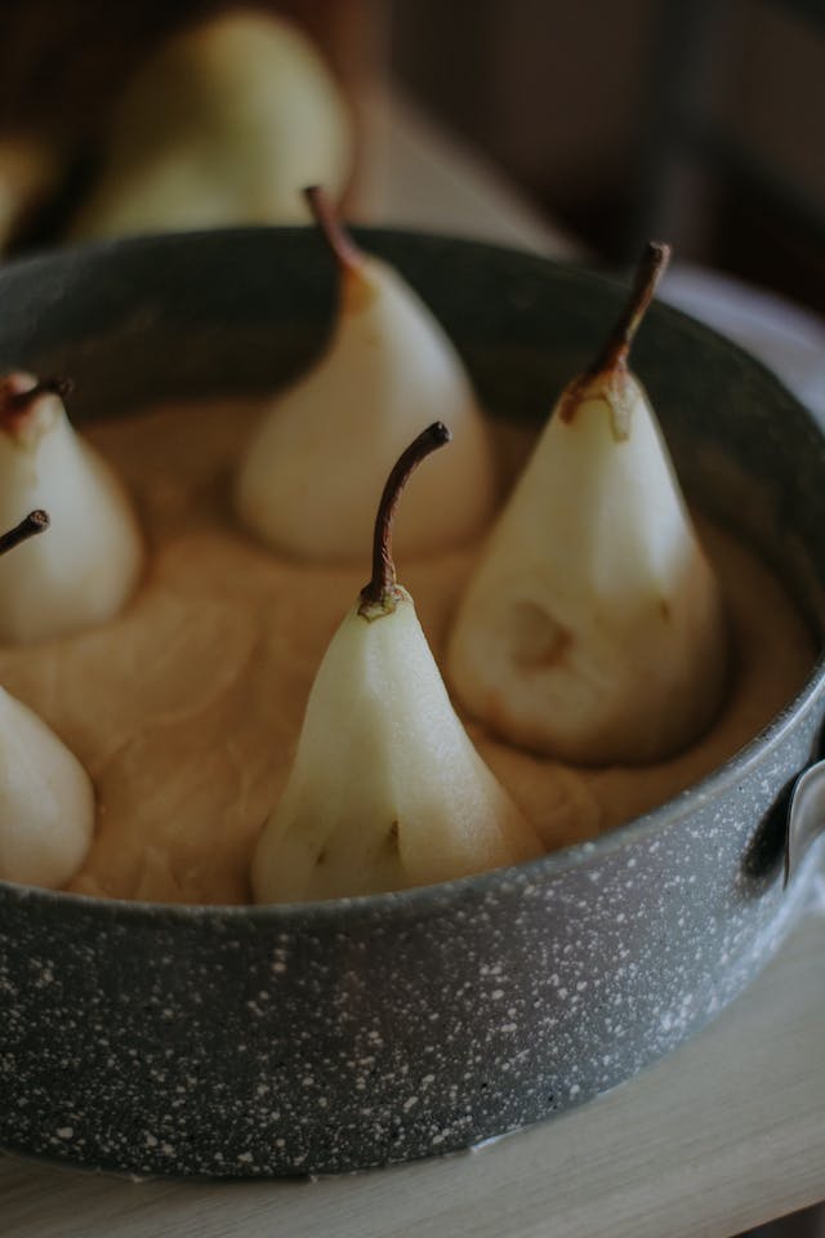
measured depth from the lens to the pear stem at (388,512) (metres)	0.409
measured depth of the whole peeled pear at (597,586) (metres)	0.467
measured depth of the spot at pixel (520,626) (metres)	0.476
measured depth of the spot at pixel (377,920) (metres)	0.381
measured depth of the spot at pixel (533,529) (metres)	0.471
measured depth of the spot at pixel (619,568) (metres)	0.466
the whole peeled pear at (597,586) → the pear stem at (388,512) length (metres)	0.073
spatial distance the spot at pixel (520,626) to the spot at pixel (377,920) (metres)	0.110
